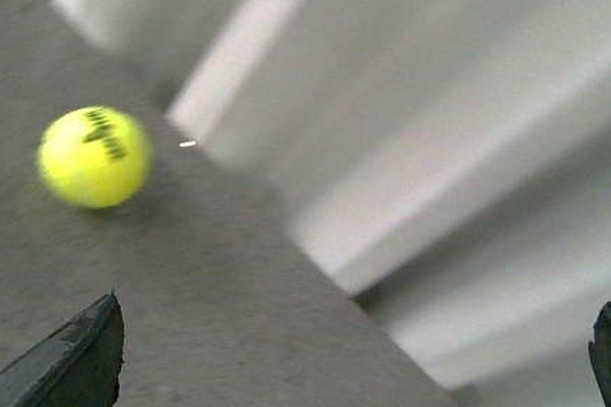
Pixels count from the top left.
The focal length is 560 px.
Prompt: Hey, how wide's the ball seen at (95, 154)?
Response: 7.1 cm

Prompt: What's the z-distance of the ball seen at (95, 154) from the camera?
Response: 36.1 cm

